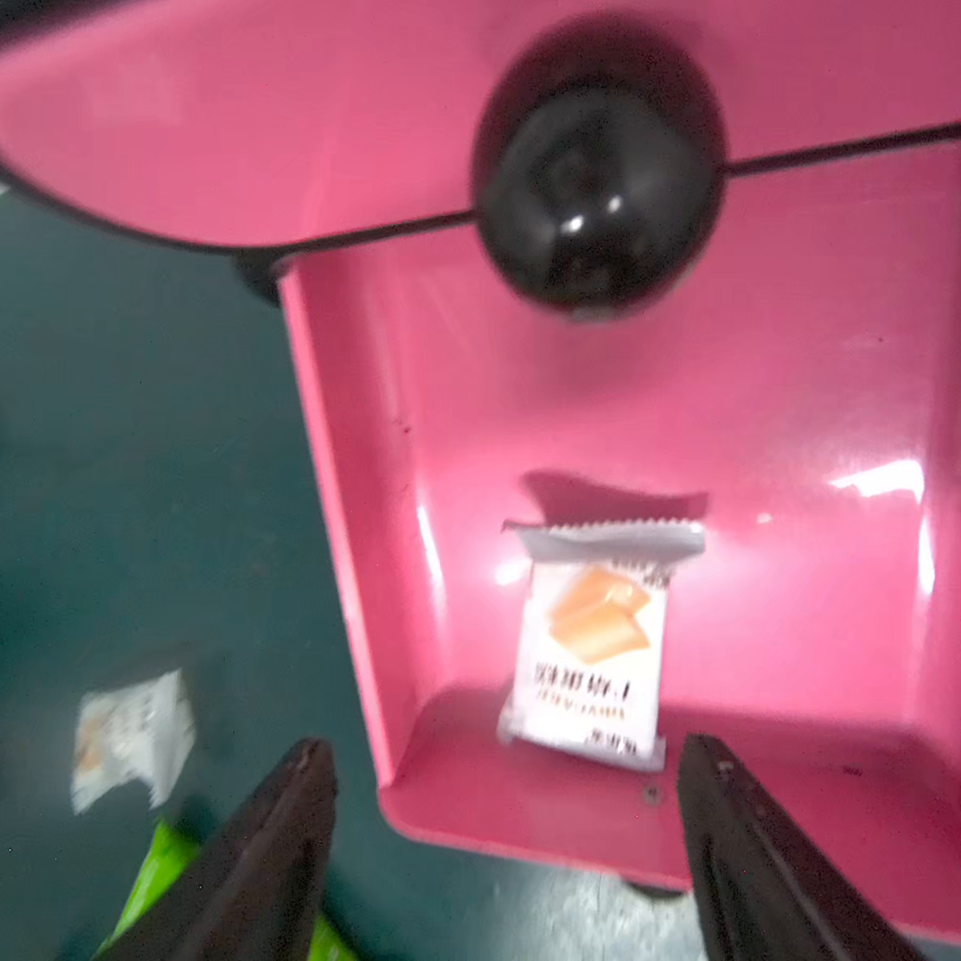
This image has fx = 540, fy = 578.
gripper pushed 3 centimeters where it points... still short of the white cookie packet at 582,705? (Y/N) Y
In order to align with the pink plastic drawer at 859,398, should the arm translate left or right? right
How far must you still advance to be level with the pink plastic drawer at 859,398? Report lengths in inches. 2.8 inches
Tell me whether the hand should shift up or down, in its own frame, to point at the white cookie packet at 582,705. down
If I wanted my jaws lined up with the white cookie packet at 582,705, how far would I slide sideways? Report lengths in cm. 2.7 centimeters to the right
